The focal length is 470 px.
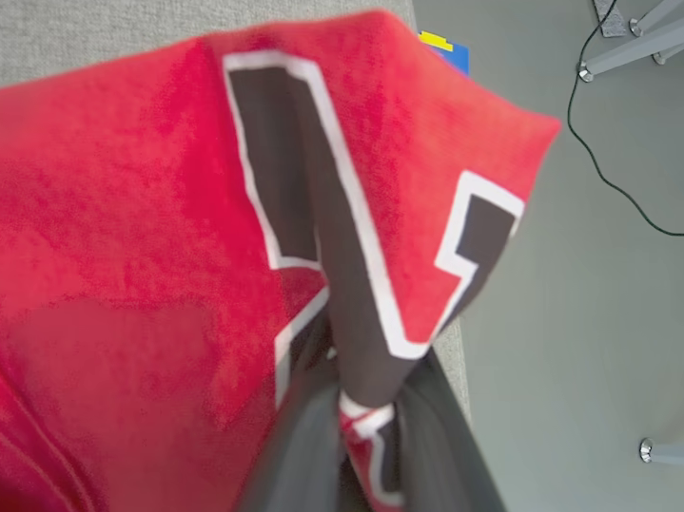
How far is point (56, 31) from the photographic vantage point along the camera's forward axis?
15.8 cm

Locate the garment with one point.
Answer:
(58, 267)

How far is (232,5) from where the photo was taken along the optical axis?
191mm

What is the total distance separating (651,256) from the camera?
3.142 feet

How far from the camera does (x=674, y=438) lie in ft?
2.935

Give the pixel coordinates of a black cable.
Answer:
[674,234]

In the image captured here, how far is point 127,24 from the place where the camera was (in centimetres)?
17.0
